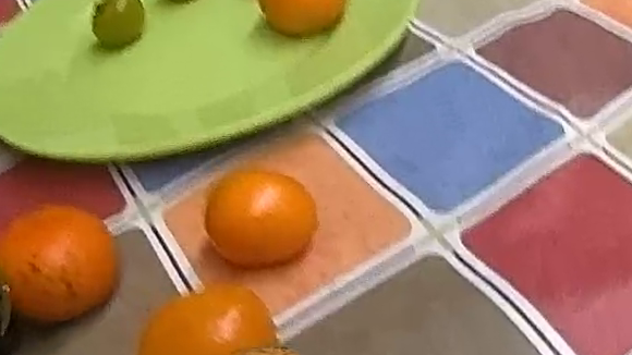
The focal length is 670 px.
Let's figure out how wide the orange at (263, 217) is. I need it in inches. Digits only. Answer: 1.4
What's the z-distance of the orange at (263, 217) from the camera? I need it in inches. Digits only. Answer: 8.0
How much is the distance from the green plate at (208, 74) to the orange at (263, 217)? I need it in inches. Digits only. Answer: 4.6
